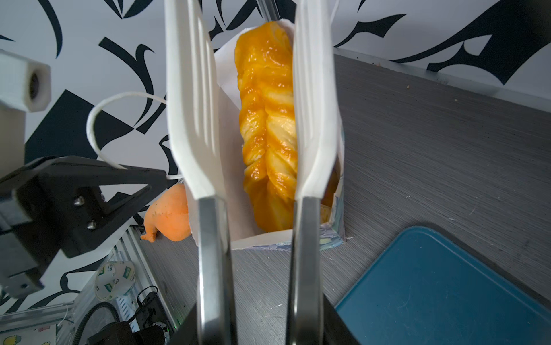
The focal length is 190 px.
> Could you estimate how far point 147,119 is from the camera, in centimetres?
49.4 centimetres
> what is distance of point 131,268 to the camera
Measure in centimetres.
53.5 centimetres
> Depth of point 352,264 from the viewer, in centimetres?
33.7 centimetres
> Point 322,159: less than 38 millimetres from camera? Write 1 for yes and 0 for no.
0
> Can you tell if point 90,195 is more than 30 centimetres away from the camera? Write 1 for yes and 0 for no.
0
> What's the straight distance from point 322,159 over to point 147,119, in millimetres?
548 millimetres
